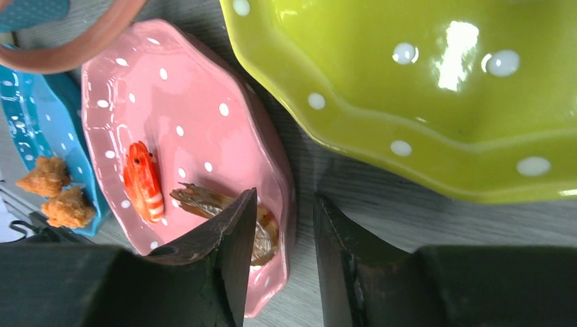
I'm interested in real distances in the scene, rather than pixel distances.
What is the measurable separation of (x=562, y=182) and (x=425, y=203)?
0.049 meters

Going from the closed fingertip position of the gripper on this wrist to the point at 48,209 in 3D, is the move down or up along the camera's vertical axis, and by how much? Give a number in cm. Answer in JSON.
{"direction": "down", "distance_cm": 2.8}

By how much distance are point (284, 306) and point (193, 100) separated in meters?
0.147

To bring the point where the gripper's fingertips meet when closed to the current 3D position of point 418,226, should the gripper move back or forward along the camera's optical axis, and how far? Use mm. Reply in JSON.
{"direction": "back", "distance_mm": 22}

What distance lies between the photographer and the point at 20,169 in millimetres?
482

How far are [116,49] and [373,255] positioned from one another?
19.0 centimetres

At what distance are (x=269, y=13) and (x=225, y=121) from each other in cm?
6.2

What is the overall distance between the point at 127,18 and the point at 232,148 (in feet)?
0.271

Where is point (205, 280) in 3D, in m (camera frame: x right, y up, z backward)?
(-0.016, -0.022, -0.056)

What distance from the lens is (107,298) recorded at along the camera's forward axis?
0.032 m

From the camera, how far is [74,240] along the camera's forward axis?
418 mm

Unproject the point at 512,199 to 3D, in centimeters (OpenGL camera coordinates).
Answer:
(6.3, -1.0, -8.3)

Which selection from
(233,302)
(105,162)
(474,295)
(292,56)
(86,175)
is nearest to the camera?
(474,295)

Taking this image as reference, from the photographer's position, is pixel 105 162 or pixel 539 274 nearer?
pixel 539 274

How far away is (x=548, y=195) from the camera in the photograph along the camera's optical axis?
0.078m

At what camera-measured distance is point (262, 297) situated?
0.169m

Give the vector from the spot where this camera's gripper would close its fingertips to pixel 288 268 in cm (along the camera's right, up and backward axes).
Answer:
(0.2, -3.6, -0.2)

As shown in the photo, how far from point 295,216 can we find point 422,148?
0.080 meters

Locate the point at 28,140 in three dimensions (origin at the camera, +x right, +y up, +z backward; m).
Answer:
(-0.317, 0.029, -0.352)

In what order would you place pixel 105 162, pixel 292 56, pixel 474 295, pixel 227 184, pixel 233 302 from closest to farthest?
1. pixel 474 295
2. pixel 233 302
3. pixel 292 56
4. pixel 227 184
5. pixel 105 162

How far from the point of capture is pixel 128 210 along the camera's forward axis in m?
0.251

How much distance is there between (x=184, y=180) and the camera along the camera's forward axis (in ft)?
0.653

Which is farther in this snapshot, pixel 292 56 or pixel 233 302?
pixel 292 56

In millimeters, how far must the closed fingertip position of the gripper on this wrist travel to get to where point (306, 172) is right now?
17

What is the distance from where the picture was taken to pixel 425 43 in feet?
0.316

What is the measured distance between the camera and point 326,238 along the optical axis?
88 mm
